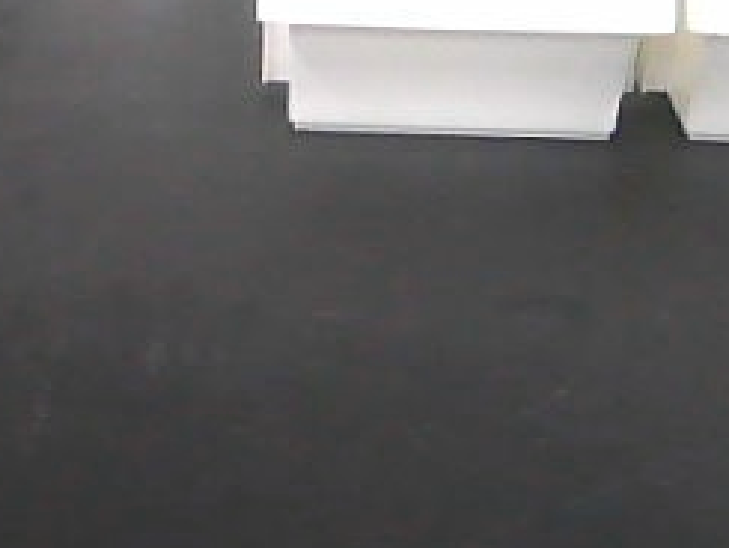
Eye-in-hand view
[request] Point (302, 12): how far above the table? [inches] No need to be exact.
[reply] It's 2 inches up.
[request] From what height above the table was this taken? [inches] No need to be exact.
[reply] It's 9 inches up.
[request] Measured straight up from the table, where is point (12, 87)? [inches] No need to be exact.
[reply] Its height is 0 inches.
